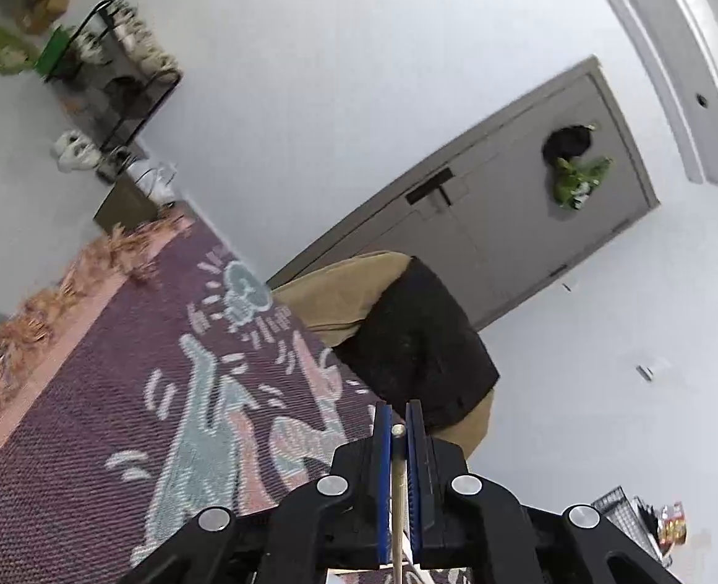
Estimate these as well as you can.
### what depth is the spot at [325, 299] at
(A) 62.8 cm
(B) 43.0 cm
(A)

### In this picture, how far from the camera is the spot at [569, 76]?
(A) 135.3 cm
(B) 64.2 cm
(A)

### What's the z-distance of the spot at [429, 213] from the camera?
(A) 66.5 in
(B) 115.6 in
(A)

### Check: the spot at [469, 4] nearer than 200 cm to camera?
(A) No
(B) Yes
(B)

